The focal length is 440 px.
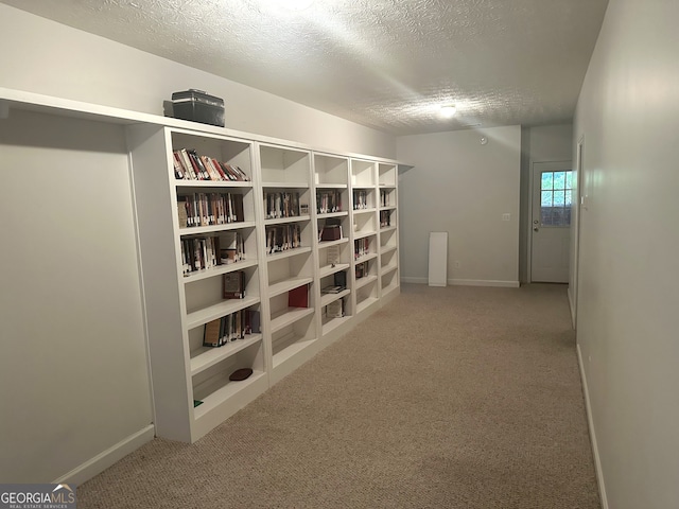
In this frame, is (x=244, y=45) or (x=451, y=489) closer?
(x=451, y=489)

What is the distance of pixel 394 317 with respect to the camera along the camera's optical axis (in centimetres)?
557

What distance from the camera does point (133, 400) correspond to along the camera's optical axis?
2832 millimetres

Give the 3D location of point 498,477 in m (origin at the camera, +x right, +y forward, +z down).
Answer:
(0.85, 2.38, 1.20)

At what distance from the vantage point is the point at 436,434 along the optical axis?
284cm

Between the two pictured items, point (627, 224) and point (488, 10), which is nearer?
point (627, 224)

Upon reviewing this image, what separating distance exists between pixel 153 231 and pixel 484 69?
112 inches

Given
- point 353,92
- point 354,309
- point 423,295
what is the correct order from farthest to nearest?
1. point 423,295
2. point 354,309
3. point 353,92

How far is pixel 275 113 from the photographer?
426 centimetres

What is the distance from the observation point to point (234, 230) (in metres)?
3.48

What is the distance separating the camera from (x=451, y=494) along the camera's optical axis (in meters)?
2.26

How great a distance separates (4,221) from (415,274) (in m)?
6.41

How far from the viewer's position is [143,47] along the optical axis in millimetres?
2830

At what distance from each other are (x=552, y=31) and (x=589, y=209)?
1262mm

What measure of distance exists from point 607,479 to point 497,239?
5450 millimetres

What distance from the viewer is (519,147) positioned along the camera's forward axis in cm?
686

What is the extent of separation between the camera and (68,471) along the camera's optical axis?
7.98ft

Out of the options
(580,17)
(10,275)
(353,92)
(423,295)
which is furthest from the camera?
(423,295)

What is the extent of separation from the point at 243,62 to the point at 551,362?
3.57 metres

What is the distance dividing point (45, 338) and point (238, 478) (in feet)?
4.18

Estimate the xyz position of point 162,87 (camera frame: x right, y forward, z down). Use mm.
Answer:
(-1214, 3051, -1149)

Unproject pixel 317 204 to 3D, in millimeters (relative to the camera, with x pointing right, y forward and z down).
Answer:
(-229, 4676, -531)
